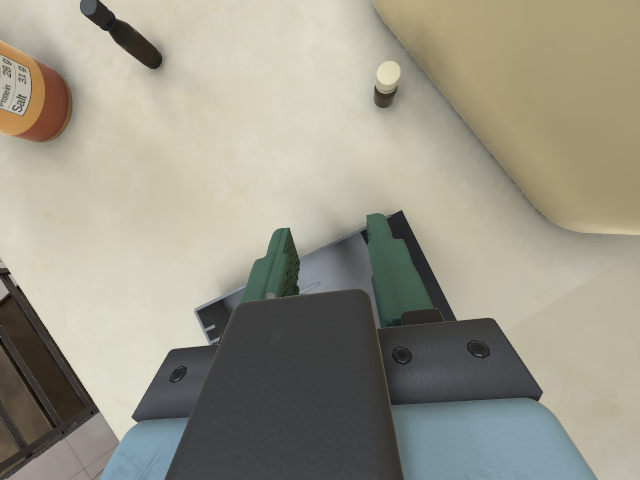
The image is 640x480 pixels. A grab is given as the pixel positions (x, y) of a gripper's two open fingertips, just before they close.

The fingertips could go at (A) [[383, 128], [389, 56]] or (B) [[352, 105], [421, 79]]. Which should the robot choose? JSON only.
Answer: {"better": "A", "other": "blocked"}

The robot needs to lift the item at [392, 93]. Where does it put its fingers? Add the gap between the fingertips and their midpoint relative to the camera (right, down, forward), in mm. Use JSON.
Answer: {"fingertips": [[374, 59], [395, 126]], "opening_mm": 66, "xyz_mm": [61, -138, 241]}

